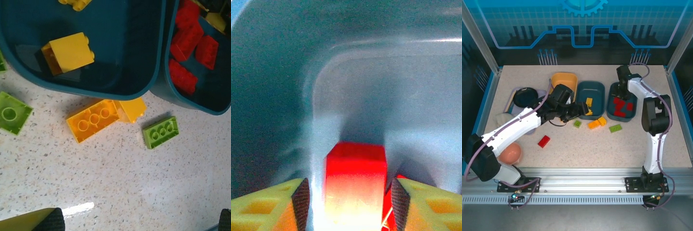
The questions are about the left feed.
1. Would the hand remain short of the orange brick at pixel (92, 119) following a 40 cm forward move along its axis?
No
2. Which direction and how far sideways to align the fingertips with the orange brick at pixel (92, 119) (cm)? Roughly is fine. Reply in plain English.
Close to 6 cm left.
